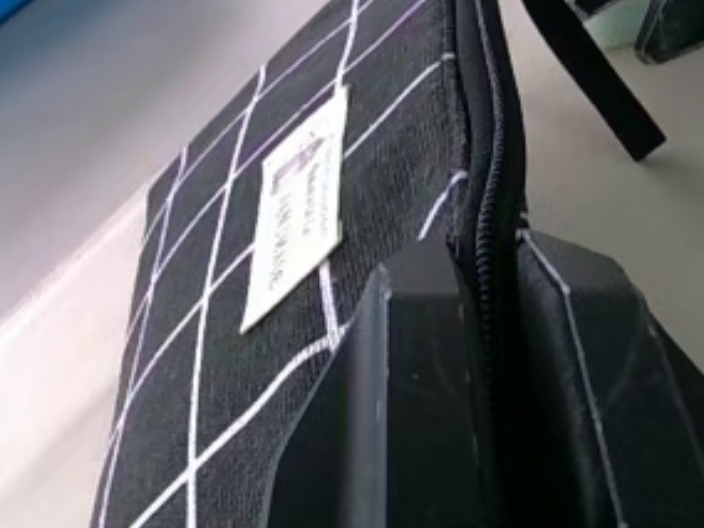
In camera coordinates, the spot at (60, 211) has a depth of 30.6 cm.
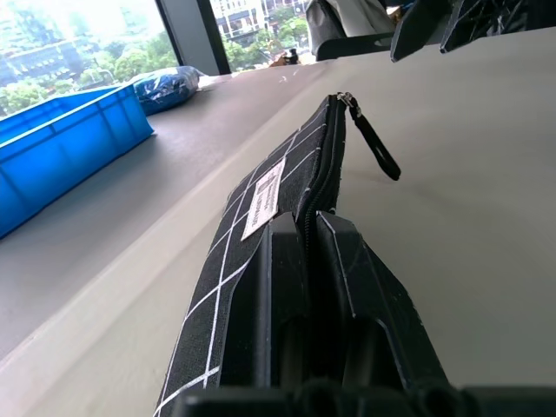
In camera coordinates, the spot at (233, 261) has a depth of 14.9 cm.
